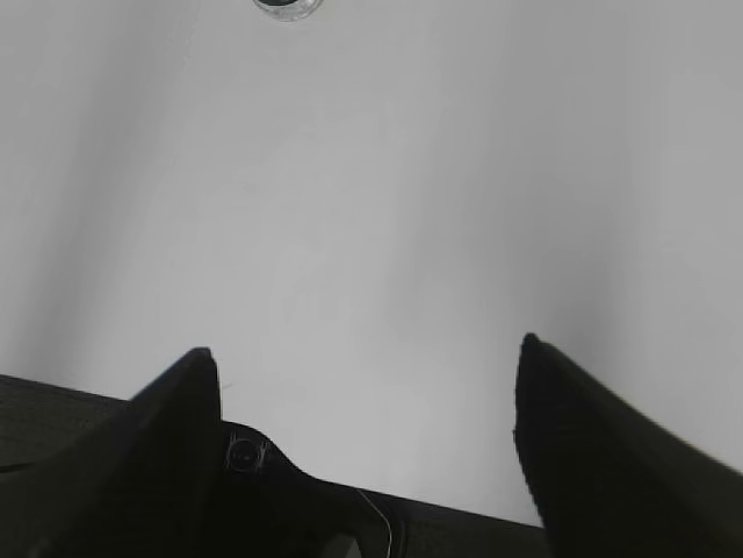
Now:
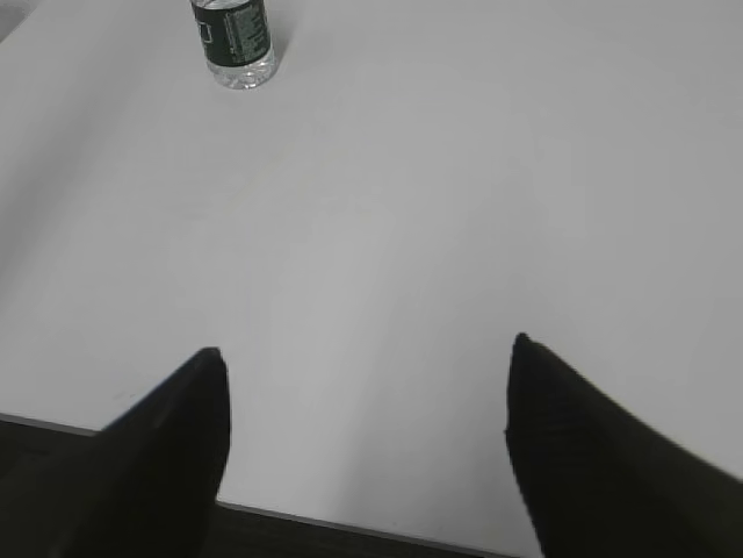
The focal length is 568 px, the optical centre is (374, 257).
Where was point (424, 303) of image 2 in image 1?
[495, 305]
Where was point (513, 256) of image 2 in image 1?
[589, 252]
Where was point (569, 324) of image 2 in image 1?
[637, 331]
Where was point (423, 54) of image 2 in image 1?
out of view
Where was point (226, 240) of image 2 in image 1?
[301, 229]
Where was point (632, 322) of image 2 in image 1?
[701, 330]
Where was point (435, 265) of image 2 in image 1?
[508, 262]
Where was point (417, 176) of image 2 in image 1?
[493, 149]
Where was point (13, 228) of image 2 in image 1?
[99, 214]
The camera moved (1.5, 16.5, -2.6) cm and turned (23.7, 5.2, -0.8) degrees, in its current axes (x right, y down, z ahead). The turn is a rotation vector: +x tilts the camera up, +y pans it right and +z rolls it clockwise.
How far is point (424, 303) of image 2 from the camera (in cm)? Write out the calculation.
Same point in image 1: (495, 305)
Lens distortion: small
Without the rotation = (495, 305) rotated by (-23.7, -5.2, 0.8) degrees = (451, 564)
Parallax in y = 564 - 303 = 261 px
Pixels from centre = 564 - 257 = 307 px
Depth = (focal length * move down - pixels from centre * move ahead) / parallax = (568 * 16.5 - 307 * (-2.6)) / 261 = (9372 - (-798.2)) / 261 = 10170.2 / 261 = 39.0 cm
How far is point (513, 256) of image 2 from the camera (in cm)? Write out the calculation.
Same point in image 1: (589, 252)
Lens distortion: small
Without the rotation = (589, 252) rotated by (-23.7, -5.2, 0.8) degrees = (545, 500)
Parallax in y = 500 - 256 = 244 px
Pixels from centre = 500 - 257 = 243 px
Depth = (focal length * move down - pixels from centre * move ahead) / parallax = (568 * 16.5 - 243 * (-2.6)) / 244 = (9372 - (-631.8)) / 244 = 10003.8 / 244 = 41.0 cm
